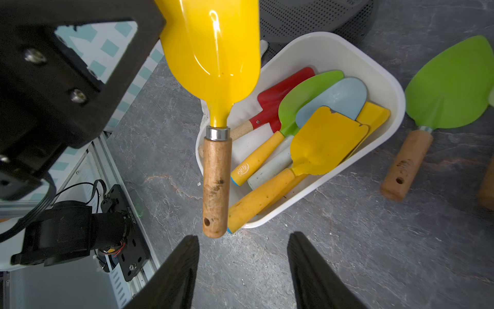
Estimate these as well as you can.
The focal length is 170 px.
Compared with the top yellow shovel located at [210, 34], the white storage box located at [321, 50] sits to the right in the photo.
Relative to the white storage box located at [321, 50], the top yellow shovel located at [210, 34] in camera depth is closer.
